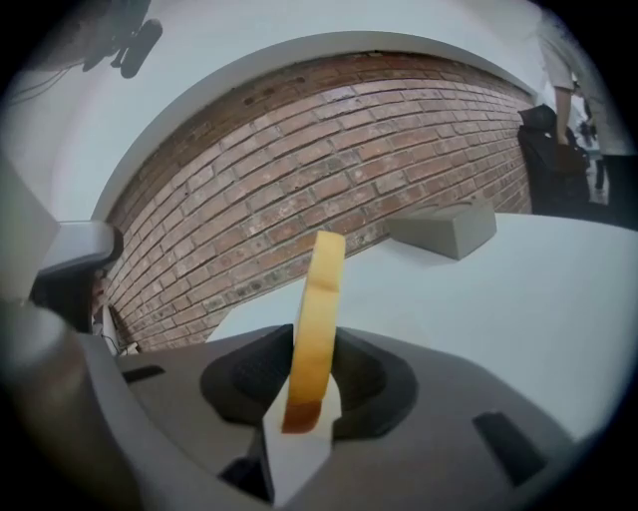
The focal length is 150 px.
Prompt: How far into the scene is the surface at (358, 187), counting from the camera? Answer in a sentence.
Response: In this image, the depth of the surface at (358, 187) is roughly 40.8 centimetres.

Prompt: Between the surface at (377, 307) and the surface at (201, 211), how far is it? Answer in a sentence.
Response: The Euclidean distance from the surface at (201, 211) to the surface at (377, 307) measures 54.5 centimetres.

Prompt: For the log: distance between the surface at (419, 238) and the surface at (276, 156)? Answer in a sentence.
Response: The segment joining the surface at (419, 238) and the surface at (276, 156) has a length of 42.7 centimetres.

